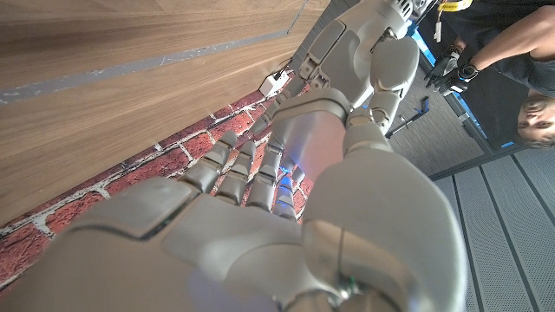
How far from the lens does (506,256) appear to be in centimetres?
110.1

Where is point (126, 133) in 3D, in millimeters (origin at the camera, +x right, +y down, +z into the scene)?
(-312, -54, 388)

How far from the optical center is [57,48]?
0.651 feet

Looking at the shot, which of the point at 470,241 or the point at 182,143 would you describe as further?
the point at 470,241

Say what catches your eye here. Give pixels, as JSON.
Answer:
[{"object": "person", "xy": [512, 52]}]

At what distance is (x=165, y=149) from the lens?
1.717 ft

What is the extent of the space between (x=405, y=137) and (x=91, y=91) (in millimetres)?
2194

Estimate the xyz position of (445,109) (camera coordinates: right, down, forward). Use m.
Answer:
(1.363, -0.407, 1.597)

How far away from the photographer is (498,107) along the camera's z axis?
1383 mm

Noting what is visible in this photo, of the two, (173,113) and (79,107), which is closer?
(79,107)

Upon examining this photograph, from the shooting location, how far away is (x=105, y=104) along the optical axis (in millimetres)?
295

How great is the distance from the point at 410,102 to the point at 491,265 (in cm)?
120.5

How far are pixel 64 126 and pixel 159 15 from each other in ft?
0.646

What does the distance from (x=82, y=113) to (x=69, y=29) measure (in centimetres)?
12.4

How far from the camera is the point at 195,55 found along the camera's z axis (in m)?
0.367

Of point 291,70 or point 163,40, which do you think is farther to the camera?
point 291,70

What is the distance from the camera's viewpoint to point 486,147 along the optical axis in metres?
1.544

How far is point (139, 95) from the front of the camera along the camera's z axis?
0.336 metres
